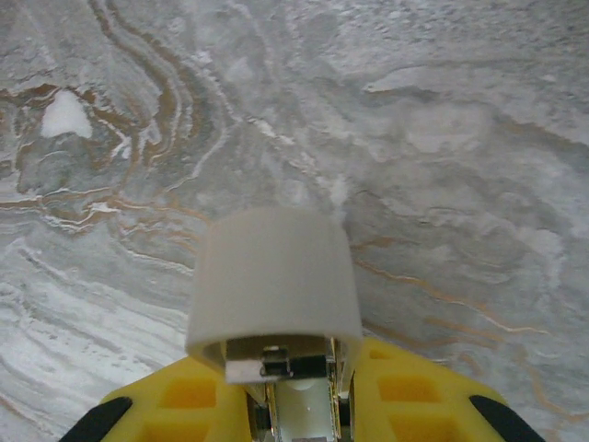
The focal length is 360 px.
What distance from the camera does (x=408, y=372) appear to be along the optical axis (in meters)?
0.072

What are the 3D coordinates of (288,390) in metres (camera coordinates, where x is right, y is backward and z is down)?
(-0.001, -0.072, 0.034)

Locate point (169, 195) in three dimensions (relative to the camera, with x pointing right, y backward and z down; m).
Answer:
(-0.044, -0.125, -0.009)

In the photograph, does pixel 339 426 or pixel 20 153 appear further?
pixel 20 153

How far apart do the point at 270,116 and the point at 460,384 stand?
0.300 ft

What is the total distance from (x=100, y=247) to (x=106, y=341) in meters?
0.034

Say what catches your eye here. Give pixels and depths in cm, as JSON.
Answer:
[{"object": "stapler", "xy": [276, 285], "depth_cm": 5.6}]

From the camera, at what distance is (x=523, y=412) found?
4.11 inches

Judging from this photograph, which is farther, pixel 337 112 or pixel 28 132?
pixel 28 132

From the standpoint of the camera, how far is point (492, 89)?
0.345 ft

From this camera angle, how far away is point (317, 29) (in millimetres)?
115

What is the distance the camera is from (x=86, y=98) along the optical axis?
0.428 feet

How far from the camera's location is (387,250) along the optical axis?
111 mm

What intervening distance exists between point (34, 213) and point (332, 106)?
0.386ft

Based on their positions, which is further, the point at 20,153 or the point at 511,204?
the point at 20,153

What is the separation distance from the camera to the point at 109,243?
0.424ft

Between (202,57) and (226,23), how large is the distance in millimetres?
14

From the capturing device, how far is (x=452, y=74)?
107 mm
